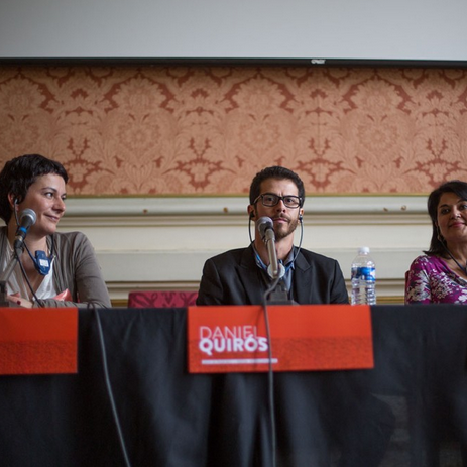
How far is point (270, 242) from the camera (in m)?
1.629
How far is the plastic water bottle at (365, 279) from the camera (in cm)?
232.8
